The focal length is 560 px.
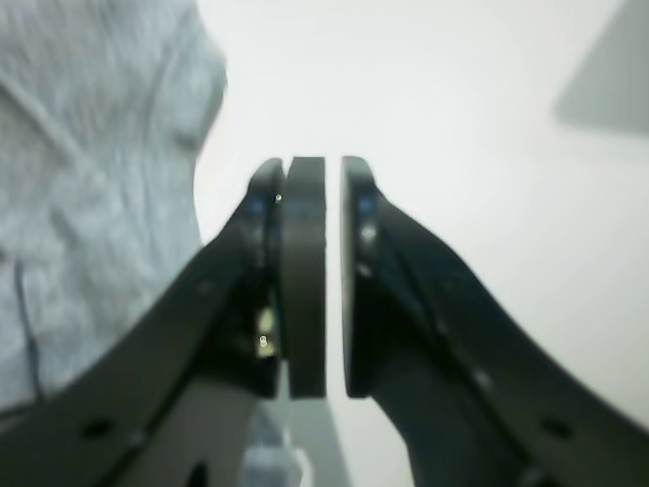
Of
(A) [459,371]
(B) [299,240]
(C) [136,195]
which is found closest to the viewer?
(A) [459,371]

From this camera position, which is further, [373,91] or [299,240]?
[373,91]

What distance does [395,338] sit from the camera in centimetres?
8.6

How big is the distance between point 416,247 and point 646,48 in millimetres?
249

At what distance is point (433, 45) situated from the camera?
0.24m

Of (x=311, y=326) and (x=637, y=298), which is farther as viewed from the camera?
(x=637, y=298)

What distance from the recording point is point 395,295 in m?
0.08

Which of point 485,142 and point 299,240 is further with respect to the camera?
point 485,142

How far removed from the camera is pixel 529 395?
0.06 meters

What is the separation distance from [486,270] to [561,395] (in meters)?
0.18

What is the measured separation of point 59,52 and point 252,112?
70 millimetres

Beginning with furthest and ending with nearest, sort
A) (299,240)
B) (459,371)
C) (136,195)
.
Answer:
(136,195) > (299,240) > (459,371)

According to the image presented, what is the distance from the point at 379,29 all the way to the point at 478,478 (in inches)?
8.19

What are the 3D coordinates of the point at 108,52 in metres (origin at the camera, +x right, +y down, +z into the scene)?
(-0.078, -0.069, 0.209)

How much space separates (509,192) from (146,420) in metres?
0.21

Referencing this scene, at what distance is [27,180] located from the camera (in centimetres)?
19.8

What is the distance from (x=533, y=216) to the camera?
0.24m

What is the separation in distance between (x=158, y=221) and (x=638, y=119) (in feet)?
0.73

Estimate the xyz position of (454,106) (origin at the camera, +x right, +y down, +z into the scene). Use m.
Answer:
(0.056, -0.059, 0.238)

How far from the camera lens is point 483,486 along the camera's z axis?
2.45 inches

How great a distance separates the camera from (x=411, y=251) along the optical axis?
8.7 cm

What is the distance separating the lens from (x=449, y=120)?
237 millimetres

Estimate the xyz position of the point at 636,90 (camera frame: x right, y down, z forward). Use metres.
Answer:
(0.152, -0.074, 0.261)
